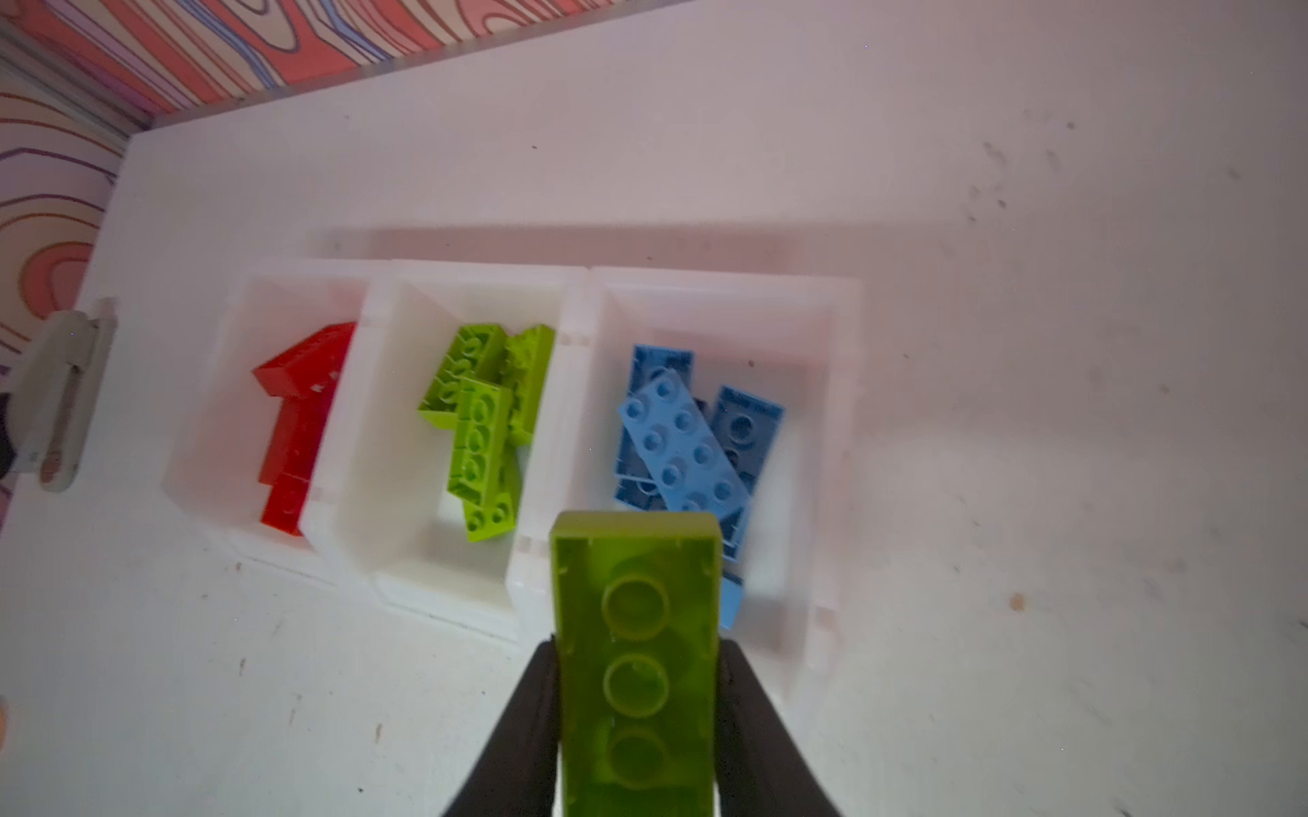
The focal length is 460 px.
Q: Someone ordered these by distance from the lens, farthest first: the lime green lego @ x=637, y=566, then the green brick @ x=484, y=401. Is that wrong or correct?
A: wrong
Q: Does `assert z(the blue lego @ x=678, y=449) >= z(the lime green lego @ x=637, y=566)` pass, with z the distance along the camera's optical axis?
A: yes
